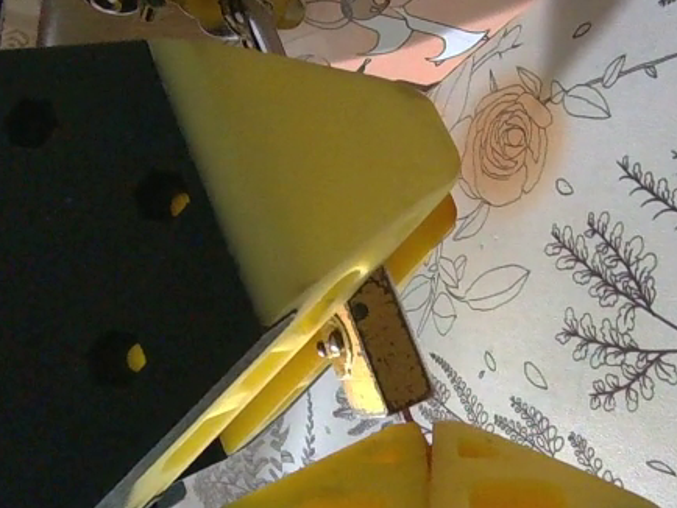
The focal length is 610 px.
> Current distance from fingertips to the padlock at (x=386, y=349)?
The padlock at (x=386, y=349) is 0.8 in away.
